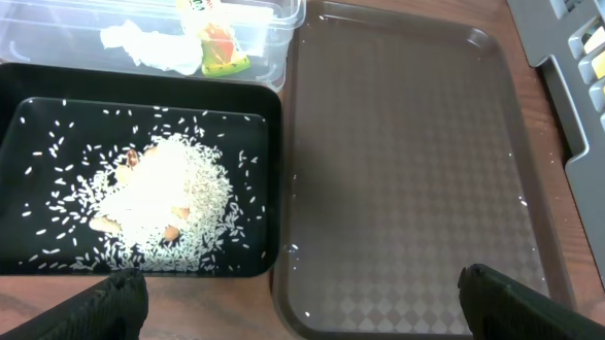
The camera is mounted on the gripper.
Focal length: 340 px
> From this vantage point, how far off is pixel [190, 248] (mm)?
302 mm
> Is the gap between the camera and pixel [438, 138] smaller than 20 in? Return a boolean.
true
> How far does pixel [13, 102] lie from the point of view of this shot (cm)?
32.3 cm
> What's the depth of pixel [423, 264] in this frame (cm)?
33.4 cm
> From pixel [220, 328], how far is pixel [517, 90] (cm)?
47.3 cm
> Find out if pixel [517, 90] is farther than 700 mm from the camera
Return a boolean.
false
